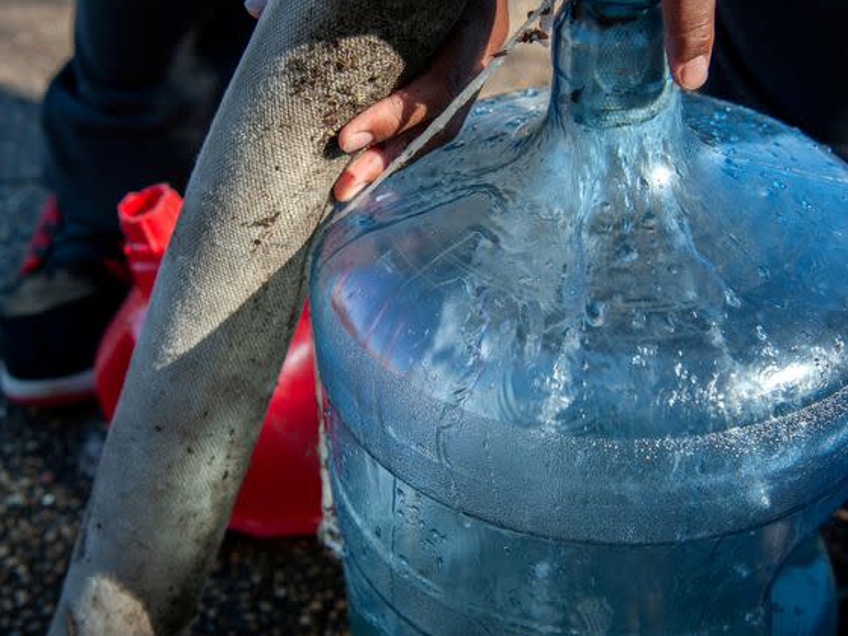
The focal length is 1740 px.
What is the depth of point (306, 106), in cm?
75.3
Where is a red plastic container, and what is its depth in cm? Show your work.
Location: (289, 406)
Edge pixels: (120, 203), (317, 527)
Size in the image = sqrt((317 - 120)**2 + (527 - 203)**2) = 379 px
Actual size ~ 20.8 cm
Distance from the camera = focal length * actual size / size in the image = 1740 * 20.8 / 379 = 95.5 cm
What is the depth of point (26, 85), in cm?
151.4
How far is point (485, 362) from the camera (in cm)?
75.8
